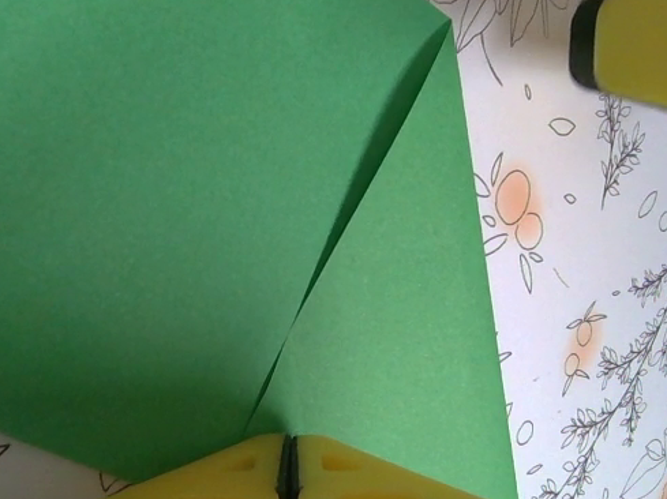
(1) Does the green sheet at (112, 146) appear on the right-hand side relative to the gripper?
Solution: No
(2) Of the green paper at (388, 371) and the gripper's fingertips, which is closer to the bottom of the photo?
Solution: The gripper's fingertips are nearer the bottom of the photo than the green paper at (388, 371).
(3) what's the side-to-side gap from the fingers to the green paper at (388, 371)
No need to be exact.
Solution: 2cm right or so.
